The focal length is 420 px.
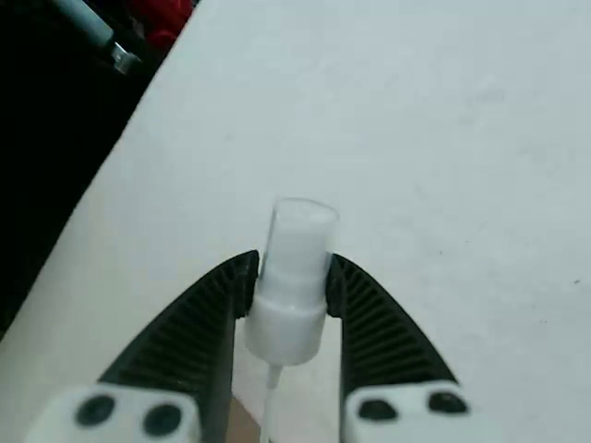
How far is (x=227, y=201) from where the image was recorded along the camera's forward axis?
363 mm

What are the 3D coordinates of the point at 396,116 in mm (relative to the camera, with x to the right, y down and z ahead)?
(80, -76, 316)

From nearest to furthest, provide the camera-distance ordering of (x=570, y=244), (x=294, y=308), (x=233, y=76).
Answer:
1. (x=294, y=308)
2. (x=570, y=244)
3. (x=233, y=76)

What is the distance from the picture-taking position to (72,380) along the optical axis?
40.2 cm

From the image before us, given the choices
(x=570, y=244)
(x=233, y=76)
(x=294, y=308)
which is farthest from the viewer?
(x=233, y=76)

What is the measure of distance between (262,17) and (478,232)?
26.2 centimetres

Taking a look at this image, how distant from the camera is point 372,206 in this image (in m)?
0.311

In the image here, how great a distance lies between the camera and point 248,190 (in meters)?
0.356

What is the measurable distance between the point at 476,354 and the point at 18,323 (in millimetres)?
448

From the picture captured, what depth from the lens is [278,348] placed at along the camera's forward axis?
13.4 centimetres

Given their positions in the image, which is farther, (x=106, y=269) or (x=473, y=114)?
(x=106, y=269)

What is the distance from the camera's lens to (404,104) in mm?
315

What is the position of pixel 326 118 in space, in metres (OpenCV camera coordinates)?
(0.029, -0.080, 0.339)

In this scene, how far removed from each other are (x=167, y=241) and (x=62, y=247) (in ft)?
0.455

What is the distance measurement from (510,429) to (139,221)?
33.6cm

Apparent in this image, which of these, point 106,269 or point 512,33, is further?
point 106,269

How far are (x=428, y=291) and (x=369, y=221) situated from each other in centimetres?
6.4

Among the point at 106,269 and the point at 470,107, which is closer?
the point at 470,107

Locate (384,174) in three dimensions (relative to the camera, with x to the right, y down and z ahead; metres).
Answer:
(0.070, -0.032, 0.312)

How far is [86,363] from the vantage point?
0.399 m

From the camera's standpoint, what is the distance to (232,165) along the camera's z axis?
0.367 meters

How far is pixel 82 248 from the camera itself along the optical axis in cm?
42.6

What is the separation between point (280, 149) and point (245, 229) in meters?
0.073
